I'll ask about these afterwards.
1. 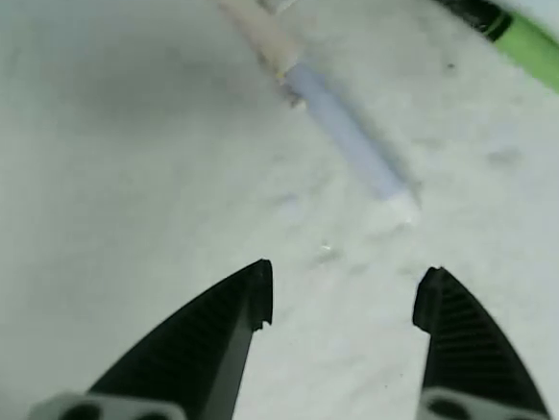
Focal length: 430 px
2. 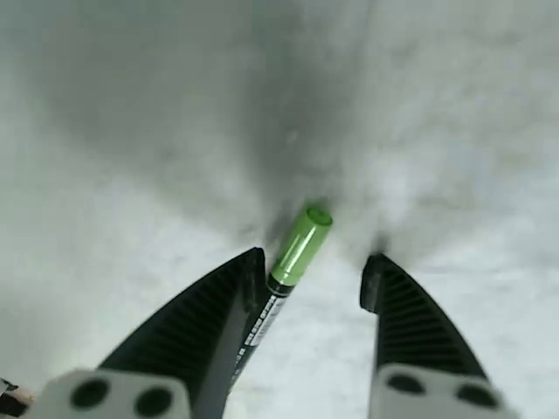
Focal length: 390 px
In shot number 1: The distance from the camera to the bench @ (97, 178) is 183 millimeters.
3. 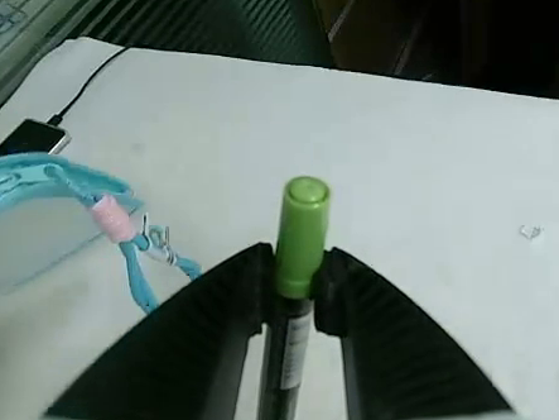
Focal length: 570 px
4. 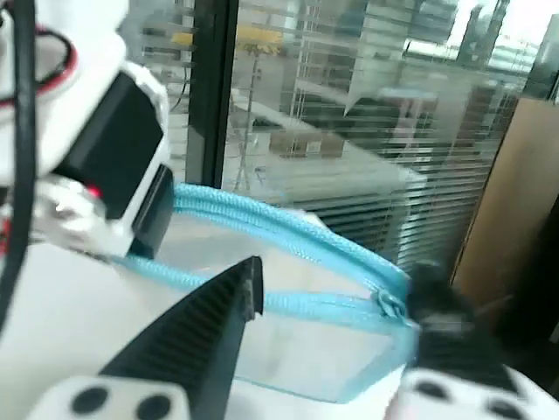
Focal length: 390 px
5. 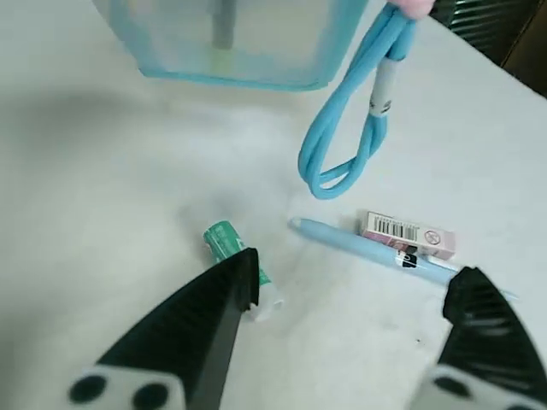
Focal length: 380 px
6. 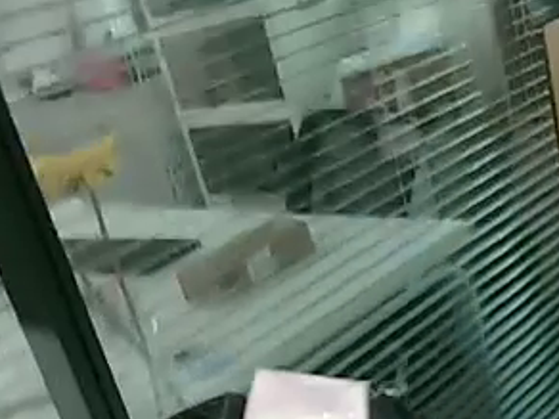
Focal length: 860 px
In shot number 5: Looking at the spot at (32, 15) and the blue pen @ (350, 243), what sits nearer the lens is the blue pen @ (350, 243).
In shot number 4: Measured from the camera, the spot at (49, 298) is 431 millimeters away.
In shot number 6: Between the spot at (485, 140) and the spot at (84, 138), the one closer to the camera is the spot at (84, 138).
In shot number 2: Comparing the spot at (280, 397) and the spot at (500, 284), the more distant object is the spot at (280, 397).
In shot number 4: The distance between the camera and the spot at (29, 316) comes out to 403 millimeters.
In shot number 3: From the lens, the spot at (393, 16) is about 1558 millimeters away.
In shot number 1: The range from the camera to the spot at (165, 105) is 177 millimeters.
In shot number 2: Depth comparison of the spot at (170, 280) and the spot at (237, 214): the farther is the spot at (170, 280).
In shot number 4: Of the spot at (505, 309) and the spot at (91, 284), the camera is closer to the spot at (91, 284).
